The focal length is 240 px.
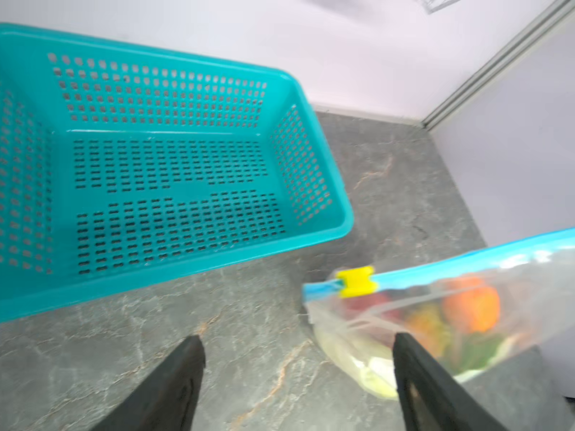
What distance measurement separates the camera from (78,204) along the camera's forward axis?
0.293m

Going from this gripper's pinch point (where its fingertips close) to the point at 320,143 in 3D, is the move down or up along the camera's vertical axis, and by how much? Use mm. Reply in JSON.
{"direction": "up", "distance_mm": 146}

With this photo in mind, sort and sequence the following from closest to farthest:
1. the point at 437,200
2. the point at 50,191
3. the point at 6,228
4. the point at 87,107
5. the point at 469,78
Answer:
the point at 6,228 → the point at 50,191 → the point at 87,107 → the point at 437,200 → the point at 469,78

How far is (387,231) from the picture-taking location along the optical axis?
48.2 cm

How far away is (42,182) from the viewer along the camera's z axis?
0.883ft

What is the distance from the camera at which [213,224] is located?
1.131 feet

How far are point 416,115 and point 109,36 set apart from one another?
75.8 centimetres

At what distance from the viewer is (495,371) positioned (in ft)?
1.464

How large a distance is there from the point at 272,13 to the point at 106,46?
0.250 m

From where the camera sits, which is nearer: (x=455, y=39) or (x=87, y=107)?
(x=87, y=107)

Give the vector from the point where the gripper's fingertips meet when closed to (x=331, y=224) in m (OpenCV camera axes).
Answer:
(0.058, -0.039, 0.228)

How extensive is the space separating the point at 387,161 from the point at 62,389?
631mm

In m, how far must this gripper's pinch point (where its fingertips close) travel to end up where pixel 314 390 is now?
0.273

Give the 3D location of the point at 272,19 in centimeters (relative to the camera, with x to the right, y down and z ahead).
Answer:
(-2.3, -30.3, 39.7)

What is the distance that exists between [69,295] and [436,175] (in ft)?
2.422

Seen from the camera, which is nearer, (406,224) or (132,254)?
(132,254)

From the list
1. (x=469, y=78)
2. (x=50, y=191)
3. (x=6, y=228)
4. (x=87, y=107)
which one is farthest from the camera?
(x=469, y=78)

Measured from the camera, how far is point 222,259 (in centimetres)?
22.8

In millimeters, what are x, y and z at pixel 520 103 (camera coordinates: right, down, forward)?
(570, -256, 572)

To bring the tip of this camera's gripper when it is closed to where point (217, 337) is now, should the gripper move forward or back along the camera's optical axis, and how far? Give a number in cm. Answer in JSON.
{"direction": "forward", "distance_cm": 20.1}

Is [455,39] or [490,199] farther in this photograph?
[490,199]

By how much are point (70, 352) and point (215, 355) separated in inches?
5.42

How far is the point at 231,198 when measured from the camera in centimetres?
37.1

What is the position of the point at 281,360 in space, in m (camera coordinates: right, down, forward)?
(-0.007, 0.174, 0.313)

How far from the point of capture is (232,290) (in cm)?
32.3

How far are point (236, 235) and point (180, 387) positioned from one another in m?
0.276

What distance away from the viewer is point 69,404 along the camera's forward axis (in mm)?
230
